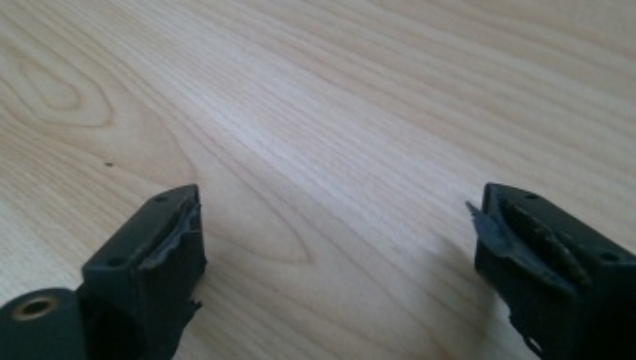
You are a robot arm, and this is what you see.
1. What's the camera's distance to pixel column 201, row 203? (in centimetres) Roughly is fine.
11 cm.
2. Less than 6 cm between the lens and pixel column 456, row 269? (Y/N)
N.
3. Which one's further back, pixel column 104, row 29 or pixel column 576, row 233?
Pixel column 104, row 29.
